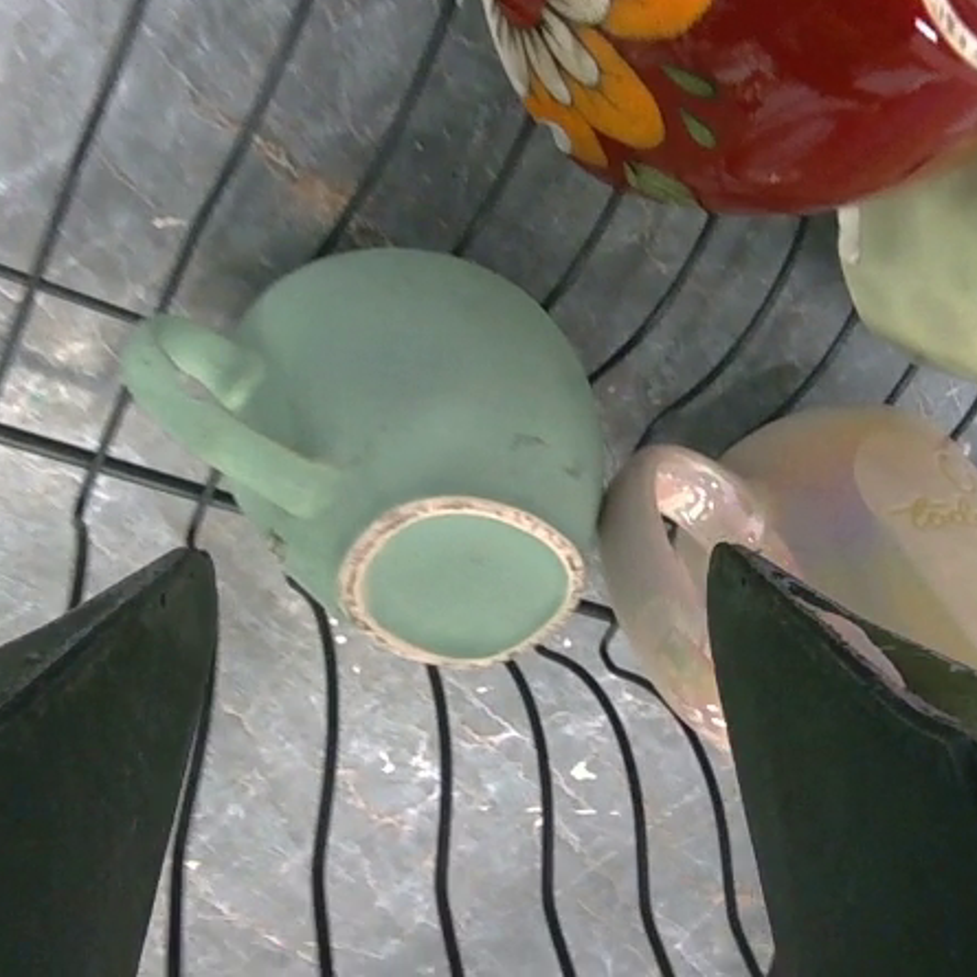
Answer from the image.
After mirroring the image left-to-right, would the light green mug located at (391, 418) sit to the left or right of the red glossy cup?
right
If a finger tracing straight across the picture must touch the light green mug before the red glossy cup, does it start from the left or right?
left
